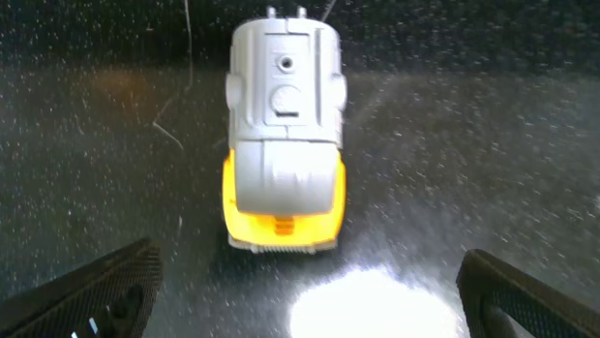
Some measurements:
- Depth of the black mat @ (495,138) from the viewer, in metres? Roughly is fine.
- roughly 0.20 metres
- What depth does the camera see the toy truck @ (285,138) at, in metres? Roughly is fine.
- roughly 0.12 metres
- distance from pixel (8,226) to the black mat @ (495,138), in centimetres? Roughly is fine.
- roughly 30 centimetres
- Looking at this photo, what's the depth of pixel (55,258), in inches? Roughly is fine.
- roughly 7 inches
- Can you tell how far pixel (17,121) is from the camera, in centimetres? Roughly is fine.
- roughly 18 centimetres
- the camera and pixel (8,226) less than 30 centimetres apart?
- yes
